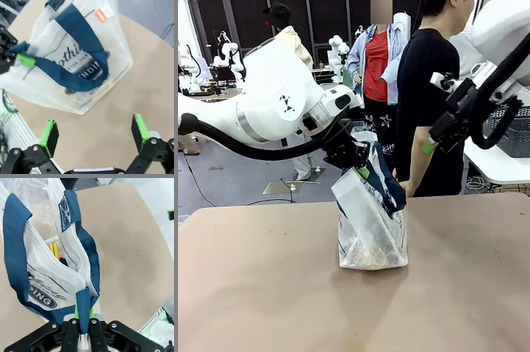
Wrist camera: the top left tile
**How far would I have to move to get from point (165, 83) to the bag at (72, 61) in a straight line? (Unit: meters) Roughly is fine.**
Best guess: 0.31 meters.

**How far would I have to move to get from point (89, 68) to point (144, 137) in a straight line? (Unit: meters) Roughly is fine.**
Best guess: 0.19 meters.

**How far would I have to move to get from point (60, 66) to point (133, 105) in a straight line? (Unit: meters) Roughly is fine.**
Best guess: 0.28 meters.

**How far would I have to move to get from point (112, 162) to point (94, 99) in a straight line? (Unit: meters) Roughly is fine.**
Best guess: 0.22 meters.

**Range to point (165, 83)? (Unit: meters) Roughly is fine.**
Roughly 0.37 meters.

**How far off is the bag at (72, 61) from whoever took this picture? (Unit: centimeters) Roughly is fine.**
Roughly 24 centimeters from the viewpoint.

